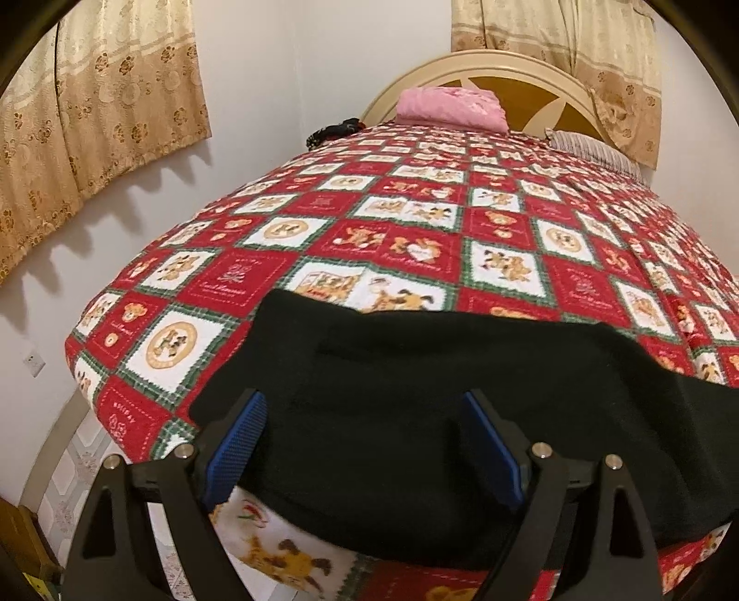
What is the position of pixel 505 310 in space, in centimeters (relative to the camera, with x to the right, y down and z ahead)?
(11.3, -0.4, 20.3)

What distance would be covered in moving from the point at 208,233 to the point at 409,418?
0.363 meters

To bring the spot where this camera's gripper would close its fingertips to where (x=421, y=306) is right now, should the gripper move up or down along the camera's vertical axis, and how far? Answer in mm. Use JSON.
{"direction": "up", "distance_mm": 42}

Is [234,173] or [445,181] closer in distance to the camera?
[445,181]

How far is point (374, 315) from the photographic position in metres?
0.172

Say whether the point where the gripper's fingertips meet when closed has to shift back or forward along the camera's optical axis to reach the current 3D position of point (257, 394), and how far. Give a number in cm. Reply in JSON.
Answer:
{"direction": "back", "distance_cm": 2.1}

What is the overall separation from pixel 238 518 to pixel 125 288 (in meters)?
0.319

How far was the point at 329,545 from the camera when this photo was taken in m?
0.102

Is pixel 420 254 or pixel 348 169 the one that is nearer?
pixel 420 254

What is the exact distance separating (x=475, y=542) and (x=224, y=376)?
0.160 meters

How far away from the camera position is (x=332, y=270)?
25.6cm

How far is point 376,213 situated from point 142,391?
0.325 m

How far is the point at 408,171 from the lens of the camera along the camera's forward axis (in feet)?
1.607

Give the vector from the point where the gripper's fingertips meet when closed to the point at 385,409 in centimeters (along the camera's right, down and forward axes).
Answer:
(1.3, 1.3, 0.8)

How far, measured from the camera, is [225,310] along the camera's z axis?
0.224 metres

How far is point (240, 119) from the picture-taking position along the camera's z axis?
1.186 m

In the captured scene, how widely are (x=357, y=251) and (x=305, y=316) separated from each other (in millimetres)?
127

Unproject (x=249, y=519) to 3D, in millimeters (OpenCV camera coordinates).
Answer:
(-58, 105, 110)

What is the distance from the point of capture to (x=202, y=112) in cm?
88.9

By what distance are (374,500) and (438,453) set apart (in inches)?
1.45

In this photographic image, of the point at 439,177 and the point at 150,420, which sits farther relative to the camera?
the point at 439,177

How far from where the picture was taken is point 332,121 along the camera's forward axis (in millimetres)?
1596

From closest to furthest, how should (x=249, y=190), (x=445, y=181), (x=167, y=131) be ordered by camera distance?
1. (x=445, y=181)
2. (x=249, y=190)
3. (x=167, y=131)

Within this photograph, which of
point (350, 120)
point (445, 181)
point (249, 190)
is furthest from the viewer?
point (350, 120)

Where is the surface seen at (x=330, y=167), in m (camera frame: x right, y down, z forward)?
(-0.066, -0.309, 0.532)

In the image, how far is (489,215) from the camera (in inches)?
12.98

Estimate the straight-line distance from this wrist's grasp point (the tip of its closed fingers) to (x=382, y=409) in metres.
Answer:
0.019
